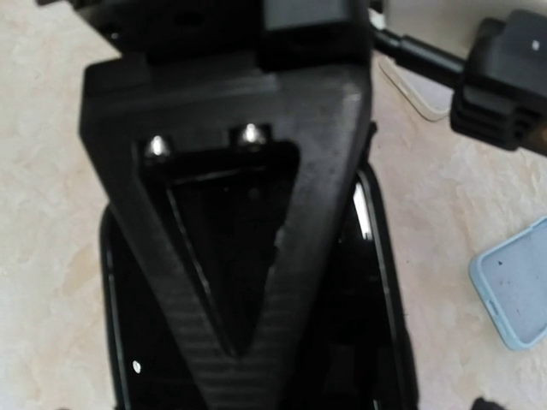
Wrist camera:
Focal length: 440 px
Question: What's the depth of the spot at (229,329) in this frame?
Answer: 99 millimeters

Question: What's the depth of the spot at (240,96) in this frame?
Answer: 87 millimeters

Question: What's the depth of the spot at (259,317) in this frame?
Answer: 101 millimeters

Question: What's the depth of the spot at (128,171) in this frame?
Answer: 92 millimeters

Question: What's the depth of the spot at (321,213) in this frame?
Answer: 87 millimeters

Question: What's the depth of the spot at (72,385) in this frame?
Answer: 186 millimeters

